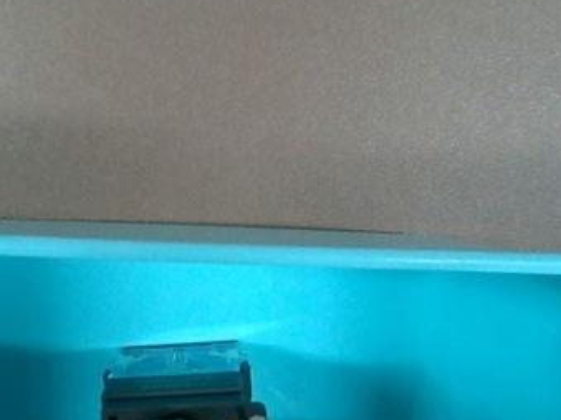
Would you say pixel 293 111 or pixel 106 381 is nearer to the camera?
pixel 106 381

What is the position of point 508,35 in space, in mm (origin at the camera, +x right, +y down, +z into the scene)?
(58, -44, 175)

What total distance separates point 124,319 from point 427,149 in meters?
0.093

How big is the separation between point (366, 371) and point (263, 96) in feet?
0.264

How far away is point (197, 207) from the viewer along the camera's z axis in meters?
0.171

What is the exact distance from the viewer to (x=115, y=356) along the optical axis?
173 mm

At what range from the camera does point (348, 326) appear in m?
0.178

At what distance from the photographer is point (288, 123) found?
0.171m

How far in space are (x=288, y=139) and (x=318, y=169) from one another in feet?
0.037

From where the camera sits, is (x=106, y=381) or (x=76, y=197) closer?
(x=106, y=381)

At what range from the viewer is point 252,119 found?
170mm

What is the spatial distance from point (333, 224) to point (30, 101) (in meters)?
0.085

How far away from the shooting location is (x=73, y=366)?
0.562 feet

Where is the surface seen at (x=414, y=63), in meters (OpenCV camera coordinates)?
(0.034, -0.037, 0.173)

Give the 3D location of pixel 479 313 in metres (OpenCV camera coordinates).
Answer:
(0.045, 0.024, 0.149)

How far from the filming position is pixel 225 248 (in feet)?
0.356

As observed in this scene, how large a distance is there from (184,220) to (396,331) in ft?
0.215

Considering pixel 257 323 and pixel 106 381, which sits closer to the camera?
pixel 106 381

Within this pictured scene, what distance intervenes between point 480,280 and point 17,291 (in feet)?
0.387

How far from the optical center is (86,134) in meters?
0.165

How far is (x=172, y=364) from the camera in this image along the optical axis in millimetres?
155
